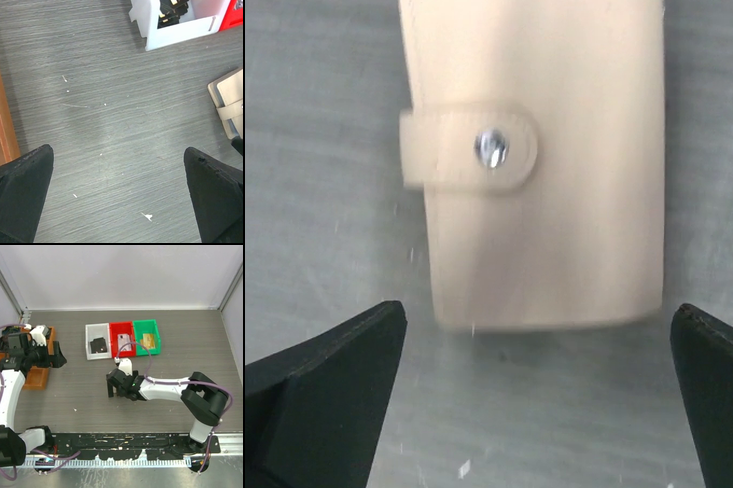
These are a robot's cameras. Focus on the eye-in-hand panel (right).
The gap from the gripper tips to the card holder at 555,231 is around 0.031 m.
